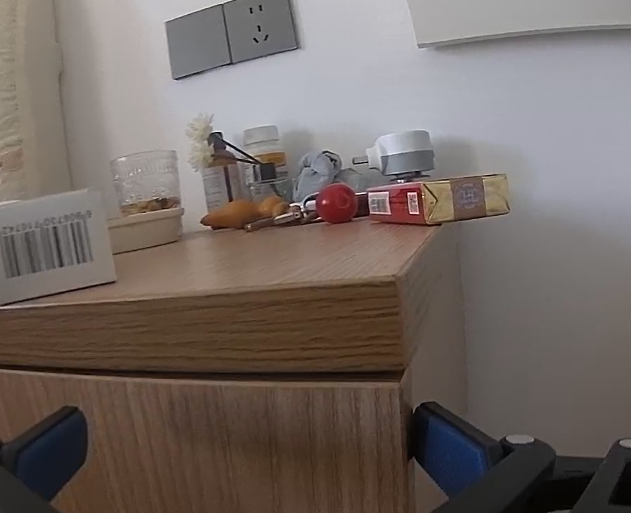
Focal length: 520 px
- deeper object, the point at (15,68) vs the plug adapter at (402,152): point at (15,68)
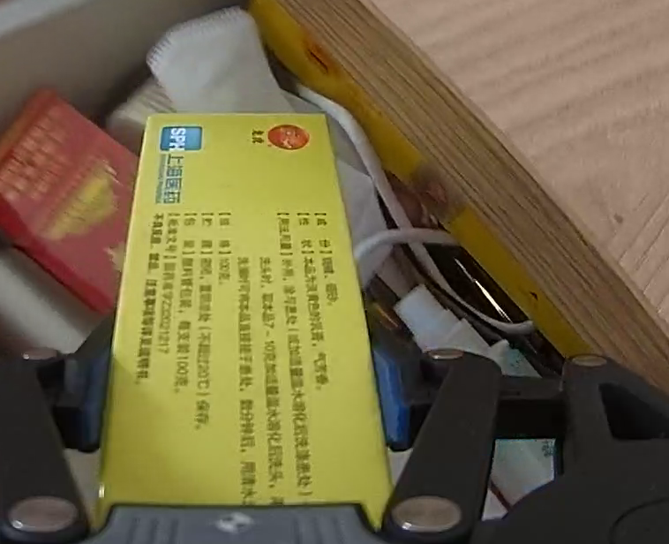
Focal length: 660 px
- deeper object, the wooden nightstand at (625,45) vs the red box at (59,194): red box
